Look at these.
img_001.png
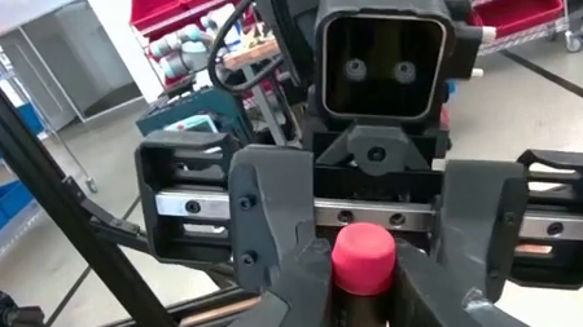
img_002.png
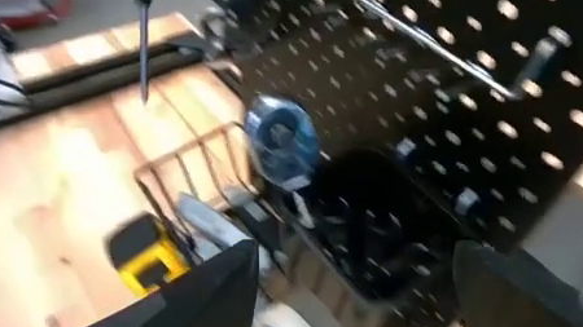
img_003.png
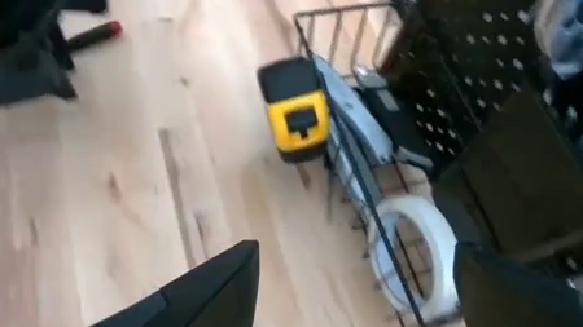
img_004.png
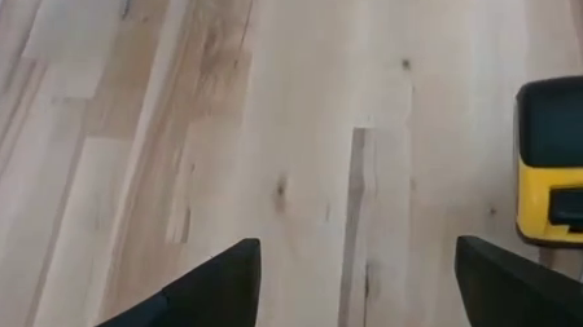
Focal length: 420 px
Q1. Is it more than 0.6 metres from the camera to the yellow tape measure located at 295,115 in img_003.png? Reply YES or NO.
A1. NO

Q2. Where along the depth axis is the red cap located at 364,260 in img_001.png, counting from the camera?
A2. 0.08 metres

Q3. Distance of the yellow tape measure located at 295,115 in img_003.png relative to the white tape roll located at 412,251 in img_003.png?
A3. 0.18 metres

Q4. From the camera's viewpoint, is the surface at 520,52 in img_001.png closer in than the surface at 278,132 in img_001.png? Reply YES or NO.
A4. NO

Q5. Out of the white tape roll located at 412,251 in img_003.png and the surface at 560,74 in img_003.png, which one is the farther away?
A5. the white tape roll located at 412,251 in img_003.png

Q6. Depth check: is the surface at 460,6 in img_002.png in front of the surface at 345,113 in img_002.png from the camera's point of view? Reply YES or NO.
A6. YES

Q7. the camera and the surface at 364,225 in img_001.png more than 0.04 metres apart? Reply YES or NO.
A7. YES

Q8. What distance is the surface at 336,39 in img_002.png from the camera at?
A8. 0.28 metres

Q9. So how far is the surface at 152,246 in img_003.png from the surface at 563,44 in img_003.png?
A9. 0.35 metres

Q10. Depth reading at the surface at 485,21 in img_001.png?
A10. 3.11 metres

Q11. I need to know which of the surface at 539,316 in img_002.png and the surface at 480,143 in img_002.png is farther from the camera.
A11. the surface at 480,143 in img_002.png

